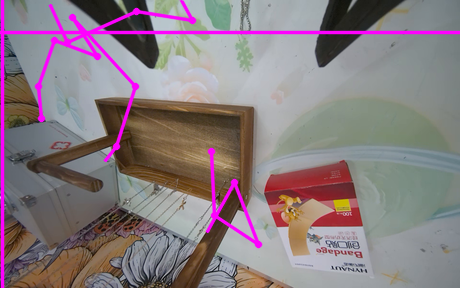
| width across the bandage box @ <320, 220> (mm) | 103 |
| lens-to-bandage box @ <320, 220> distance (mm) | 202 |
